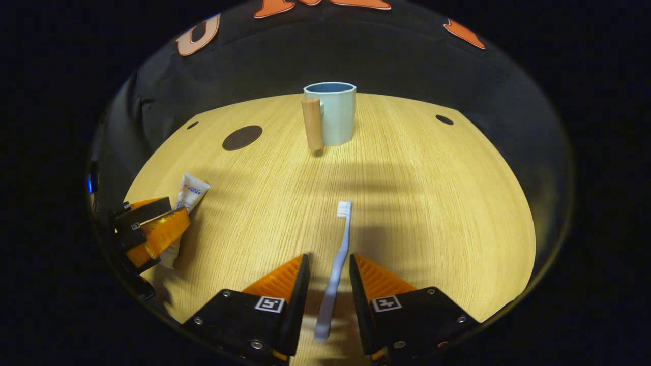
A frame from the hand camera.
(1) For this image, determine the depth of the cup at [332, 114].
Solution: Around 194 mm.
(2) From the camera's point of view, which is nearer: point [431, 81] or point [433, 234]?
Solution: Point [433, 234] is nearer the lens.
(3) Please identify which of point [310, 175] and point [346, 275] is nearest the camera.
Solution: That's point [346, 275].
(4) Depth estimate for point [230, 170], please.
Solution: Roughly 219 mm from the viewpoint.
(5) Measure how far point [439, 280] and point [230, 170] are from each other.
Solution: I'd say 318 mm.
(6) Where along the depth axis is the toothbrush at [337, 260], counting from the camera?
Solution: Somewhere near 133 mm.
